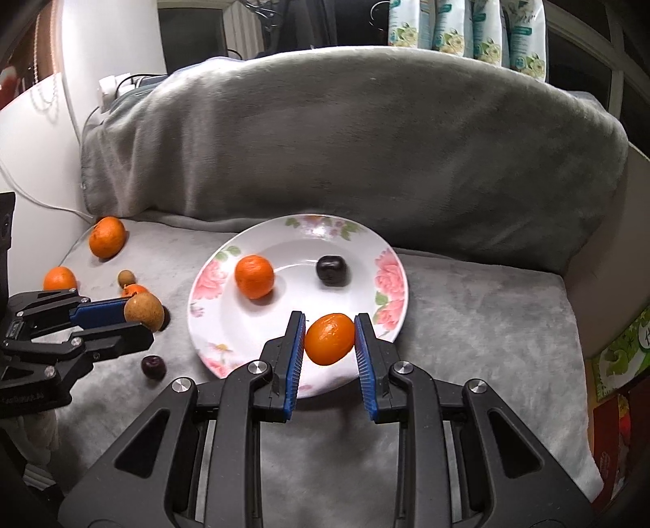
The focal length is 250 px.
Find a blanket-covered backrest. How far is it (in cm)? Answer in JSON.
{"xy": [463, 158], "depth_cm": 17.2}
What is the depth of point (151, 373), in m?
0.15
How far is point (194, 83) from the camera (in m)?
0.18
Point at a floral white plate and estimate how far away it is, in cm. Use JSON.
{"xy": [231, 327], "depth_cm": 18.9}
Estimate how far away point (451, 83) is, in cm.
13.4
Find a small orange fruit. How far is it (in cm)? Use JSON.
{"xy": [330, 336], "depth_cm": 11.0}
